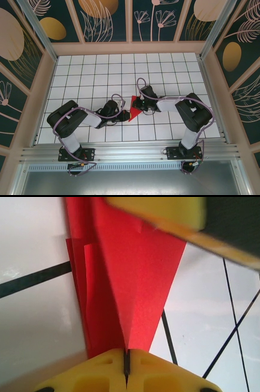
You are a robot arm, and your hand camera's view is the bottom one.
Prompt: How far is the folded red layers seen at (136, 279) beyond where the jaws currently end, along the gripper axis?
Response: 0.028m in the pointing direction.

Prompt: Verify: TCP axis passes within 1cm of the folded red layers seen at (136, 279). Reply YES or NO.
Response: NO

